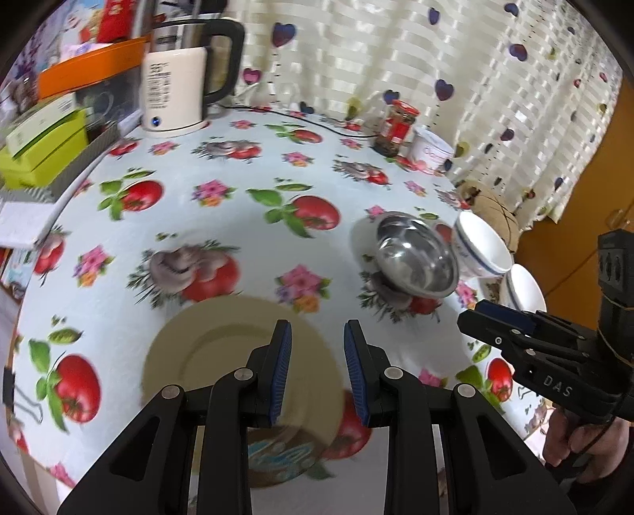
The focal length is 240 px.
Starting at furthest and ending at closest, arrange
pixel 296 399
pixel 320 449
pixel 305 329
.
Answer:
pixel 305 329 > pixel 296 399 > pixel 320 449

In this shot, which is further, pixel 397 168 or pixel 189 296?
pixel 397 168

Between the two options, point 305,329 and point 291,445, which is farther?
point 305,329

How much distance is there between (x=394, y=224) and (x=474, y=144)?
58.7 cm

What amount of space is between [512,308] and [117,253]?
51.4cm

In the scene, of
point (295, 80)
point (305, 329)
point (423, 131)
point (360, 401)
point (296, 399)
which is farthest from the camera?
point (423, 131)

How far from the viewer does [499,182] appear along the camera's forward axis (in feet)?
2.428

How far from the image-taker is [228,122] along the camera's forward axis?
43.5 centimetres

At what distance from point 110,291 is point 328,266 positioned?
24.1cm

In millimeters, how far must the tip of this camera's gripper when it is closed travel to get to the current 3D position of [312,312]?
104

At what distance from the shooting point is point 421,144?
1.573ft

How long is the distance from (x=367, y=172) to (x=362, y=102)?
0.253m

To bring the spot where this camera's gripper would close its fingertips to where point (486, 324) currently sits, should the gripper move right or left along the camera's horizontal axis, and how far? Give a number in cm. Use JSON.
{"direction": "right", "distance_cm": 11.9}

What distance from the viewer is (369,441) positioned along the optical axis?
170 millimetres

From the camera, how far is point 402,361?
0.225m

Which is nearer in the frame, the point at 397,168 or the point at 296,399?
the point at 296,399

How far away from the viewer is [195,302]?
0.675ft

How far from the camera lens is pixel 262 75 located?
1.426 feet

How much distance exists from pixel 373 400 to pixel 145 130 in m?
0.544

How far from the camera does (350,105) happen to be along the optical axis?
21.01 inches

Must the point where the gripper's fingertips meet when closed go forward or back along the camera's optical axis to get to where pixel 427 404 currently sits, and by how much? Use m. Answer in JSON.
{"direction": "back", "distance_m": 0.071}

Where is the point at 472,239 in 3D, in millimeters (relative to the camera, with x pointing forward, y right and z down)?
(325, 248, -43)

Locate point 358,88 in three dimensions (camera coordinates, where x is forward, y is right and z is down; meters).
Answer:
(0.488, 0.107, -0.448)

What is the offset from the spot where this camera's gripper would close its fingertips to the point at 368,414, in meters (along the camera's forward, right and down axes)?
(-0.067, 0.017, 0.011)

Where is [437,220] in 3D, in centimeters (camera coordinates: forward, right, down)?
(40.2, 22.4, -8.3)

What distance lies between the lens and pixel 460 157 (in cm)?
62.7

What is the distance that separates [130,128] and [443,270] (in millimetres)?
661
